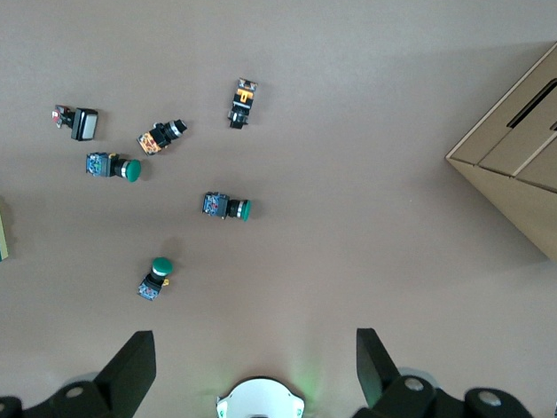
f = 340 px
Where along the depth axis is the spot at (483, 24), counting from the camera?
About 53.1cm from the camera.

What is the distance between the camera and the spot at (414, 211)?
Depth: 62.3cm.

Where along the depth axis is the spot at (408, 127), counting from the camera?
The camera is 57.7cm from the spot at (408, 127).

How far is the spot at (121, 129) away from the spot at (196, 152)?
Just about 12.7cm.

